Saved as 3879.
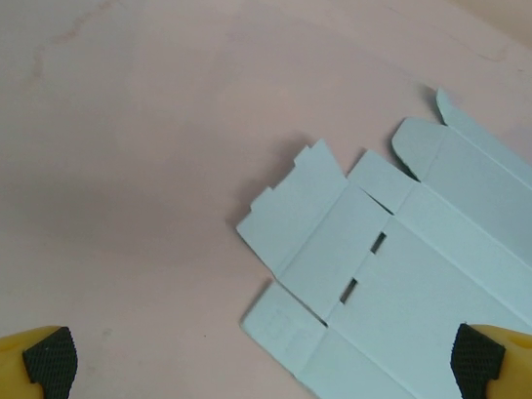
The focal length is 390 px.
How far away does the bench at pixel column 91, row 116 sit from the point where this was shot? about 226mm
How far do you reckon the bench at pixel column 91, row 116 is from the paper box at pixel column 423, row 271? about 257mm
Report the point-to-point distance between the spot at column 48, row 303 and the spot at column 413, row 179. about 283mm
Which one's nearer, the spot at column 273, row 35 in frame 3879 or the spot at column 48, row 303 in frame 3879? the spot at column 48, row 303 in frame 3879
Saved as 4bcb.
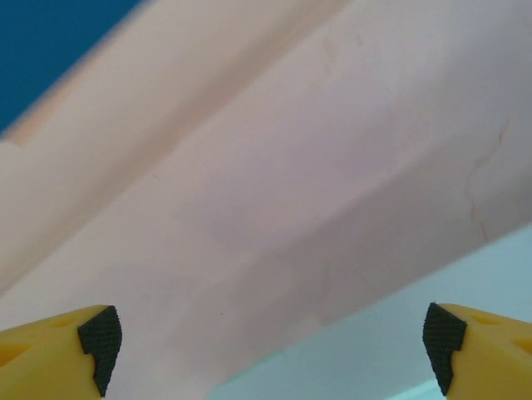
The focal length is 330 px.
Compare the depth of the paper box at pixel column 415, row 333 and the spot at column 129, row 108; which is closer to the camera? the paper box at pixel column 415, row 333
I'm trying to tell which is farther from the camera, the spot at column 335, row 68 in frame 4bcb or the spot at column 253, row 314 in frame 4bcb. the spot at column 335, row 68 in frame 4bcb
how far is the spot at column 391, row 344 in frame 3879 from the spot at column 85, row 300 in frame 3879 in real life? about 194mm
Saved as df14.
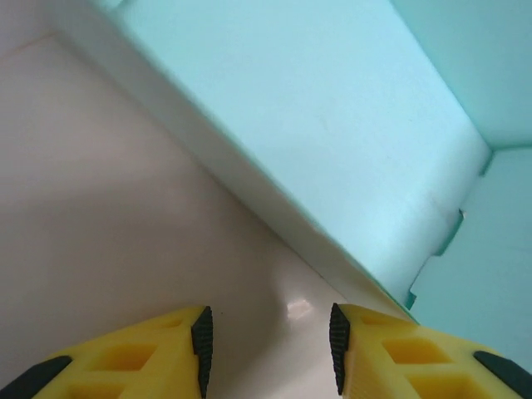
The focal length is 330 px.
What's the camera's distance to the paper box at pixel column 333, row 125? about 110mm
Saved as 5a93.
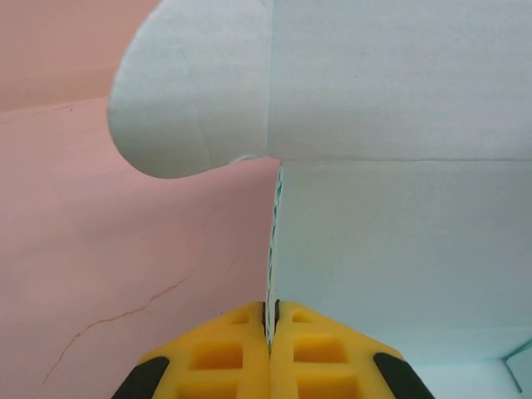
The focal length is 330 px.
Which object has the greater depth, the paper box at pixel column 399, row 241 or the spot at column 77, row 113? the spot at column 77, row 113
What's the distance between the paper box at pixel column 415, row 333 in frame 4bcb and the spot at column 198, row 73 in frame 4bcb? about 323mm
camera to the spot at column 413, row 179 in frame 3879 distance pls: about 330mm
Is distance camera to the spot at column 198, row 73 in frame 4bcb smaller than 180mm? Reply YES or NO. NO
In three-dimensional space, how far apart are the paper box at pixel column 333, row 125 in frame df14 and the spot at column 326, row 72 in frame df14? about 18mm
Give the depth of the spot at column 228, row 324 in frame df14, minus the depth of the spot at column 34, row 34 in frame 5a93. -243mm
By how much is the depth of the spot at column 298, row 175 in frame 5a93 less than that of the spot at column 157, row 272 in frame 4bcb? 265mm
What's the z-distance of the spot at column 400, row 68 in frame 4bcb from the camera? about 307mm
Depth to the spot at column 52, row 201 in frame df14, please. about 77mm
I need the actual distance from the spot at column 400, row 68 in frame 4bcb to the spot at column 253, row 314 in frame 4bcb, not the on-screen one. about 265mm
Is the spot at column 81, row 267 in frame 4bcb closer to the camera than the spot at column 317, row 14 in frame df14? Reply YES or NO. NO
